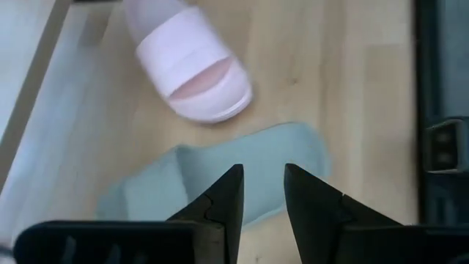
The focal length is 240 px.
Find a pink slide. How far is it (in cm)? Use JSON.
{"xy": [198, 75], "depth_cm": 26.7}
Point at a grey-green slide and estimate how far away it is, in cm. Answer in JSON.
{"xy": [154, 193], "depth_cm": 22.4}
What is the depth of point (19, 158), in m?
0.35
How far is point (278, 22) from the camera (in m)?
0.31
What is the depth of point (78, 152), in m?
0.33
